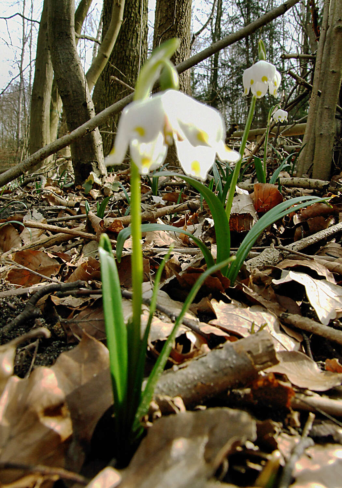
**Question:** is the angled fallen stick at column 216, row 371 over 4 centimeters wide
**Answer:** No.

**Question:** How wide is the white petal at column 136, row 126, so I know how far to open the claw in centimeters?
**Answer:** 1.5 centimeters.

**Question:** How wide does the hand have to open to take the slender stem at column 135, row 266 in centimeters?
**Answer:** 0.3 centimeters.

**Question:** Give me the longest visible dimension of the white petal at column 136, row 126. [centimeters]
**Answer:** 3.1 centimeters.

